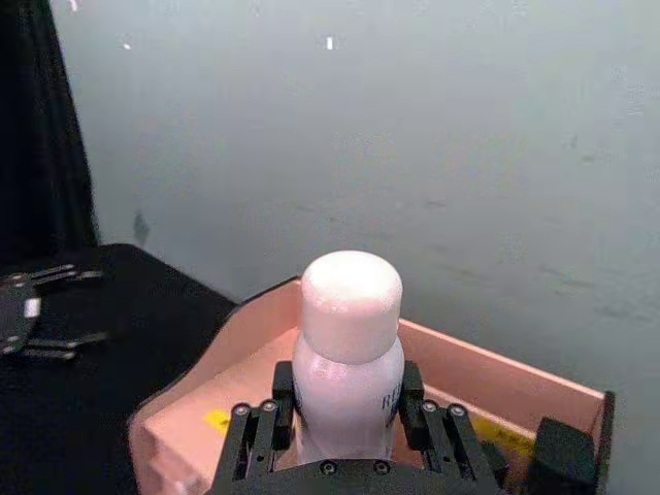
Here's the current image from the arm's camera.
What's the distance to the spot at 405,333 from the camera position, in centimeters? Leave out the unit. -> 34.3
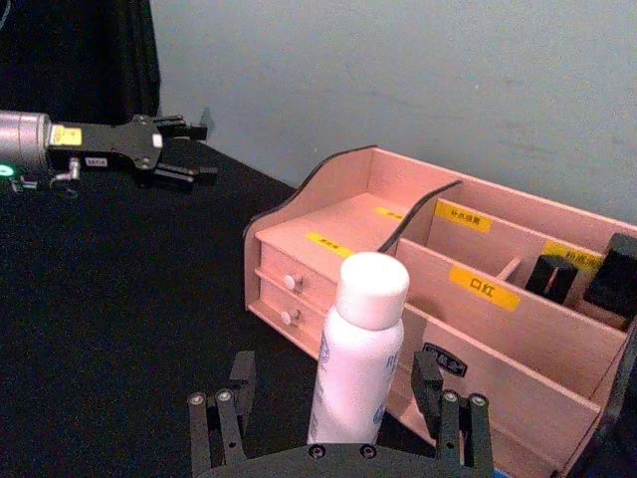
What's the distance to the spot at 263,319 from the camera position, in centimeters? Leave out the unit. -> 37.0
